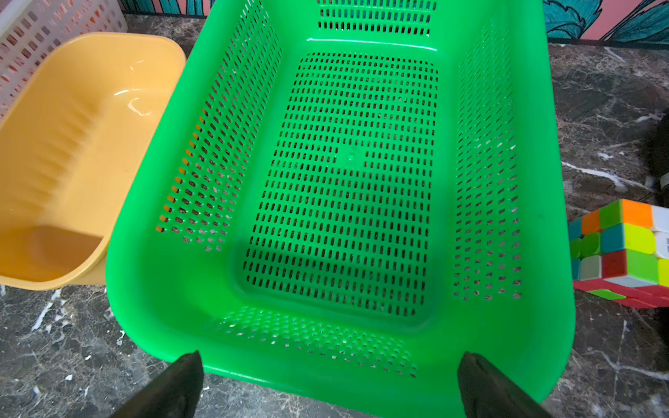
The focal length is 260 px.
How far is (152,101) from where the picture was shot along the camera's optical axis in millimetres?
323

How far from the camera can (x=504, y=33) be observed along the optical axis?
8.78 inches

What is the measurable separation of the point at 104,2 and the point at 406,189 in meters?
0.427

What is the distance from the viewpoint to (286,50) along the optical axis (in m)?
0.323

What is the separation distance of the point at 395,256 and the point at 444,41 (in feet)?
0.792

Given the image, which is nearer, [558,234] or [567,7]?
[558,234]

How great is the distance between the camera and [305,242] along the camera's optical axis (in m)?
0.248

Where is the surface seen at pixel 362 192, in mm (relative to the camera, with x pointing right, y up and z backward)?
(28, 15, -263)

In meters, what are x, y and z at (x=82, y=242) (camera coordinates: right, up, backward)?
(-0.264, -0.033, -0.263)

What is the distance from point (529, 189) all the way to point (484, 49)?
15.9cm

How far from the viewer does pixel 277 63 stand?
0.310m

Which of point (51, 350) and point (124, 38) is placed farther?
point (124, 38)

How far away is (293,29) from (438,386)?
14.15 inches

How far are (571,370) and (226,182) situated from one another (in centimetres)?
32.3

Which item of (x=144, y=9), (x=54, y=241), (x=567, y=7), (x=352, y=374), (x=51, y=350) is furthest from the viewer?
(x=144, y=9)

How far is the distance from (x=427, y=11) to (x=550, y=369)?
1.065 ft

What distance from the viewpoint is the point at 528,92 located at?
0.181 meters

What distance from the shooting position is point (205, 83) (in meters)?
0.209

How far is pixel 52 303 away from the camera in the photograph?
24.6cm

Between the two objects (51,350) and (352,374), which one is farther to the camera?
(51,350)

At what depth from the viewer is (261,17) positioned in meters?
0.276

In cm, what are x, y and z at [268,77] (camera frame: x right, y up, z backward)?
(-7.4, 13.6, -29.3)

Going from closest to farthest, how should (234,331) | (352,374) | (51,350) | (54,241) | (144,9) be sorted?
(352,374), (234,331), (51,350), (54,241), (144,9)
